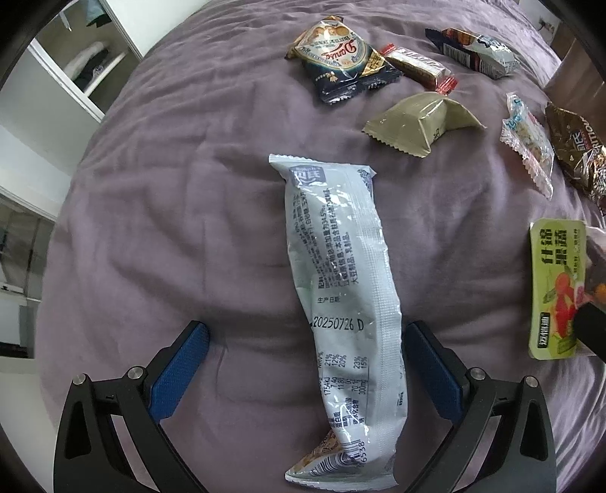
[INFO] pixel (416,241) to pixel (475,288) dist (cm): 3.7
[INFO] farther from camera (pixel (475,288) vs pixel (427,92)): pixel (427,92)
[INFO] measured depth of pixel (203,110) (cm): 13.3
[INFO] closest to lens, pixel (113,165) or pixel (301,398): pixel (301,398)
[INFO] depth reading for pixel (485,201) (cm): 9.1
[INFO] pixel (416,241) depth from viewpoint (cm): 9.4
